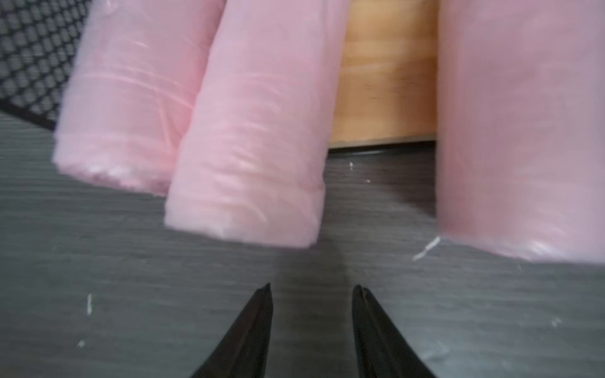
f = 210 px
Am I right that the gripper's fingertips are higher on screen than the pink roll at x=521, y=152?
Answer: no
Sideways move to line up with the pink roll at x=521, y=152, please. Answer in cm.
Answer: right: 6.4 centimetres
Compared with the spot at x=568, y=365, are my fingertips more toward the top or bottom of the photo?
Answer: top
